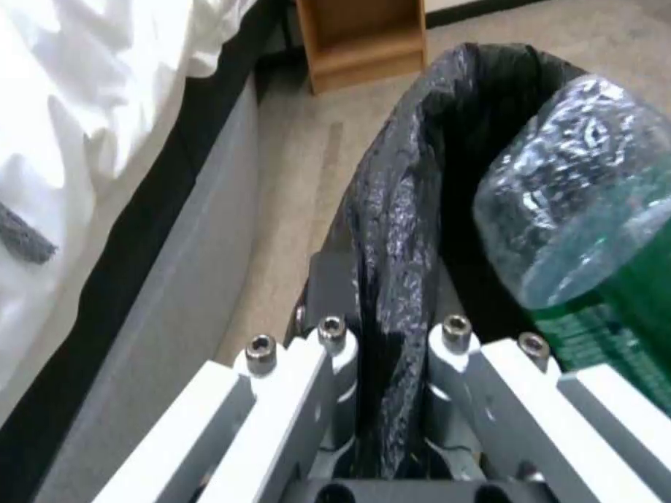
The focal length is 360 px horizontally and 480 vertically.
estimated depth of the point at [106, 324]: 42 centimeters
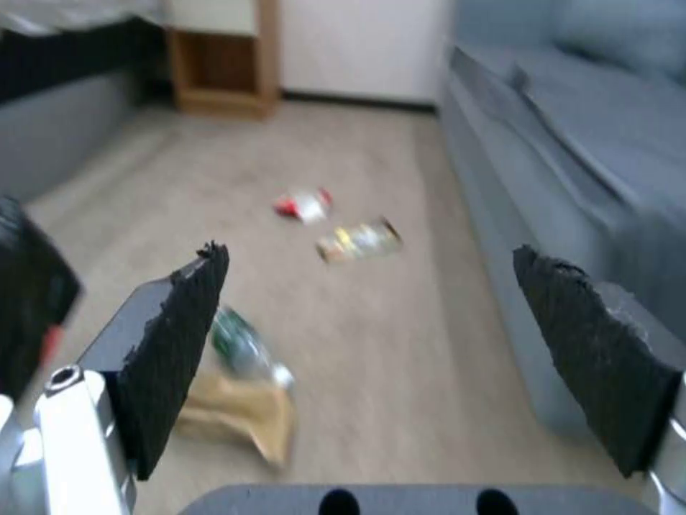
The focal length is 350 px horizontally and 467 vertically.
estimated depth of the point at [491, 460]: 51 centimeters
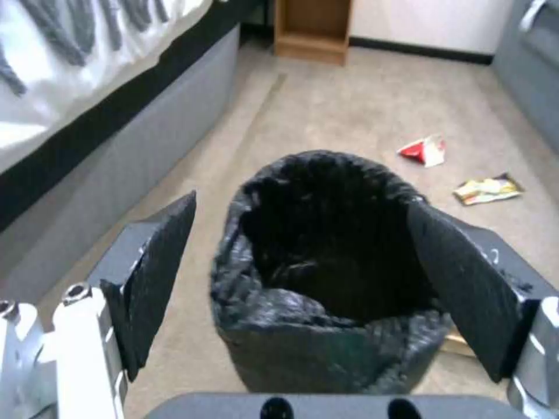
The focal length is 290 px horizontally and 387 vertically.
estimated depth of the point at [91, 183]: 59 centimeters
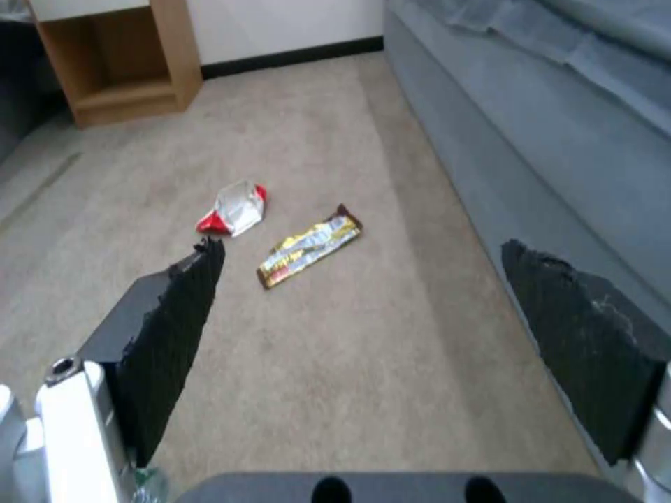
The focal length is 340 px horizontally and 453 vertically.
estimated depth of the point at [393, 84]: 123 centimeters
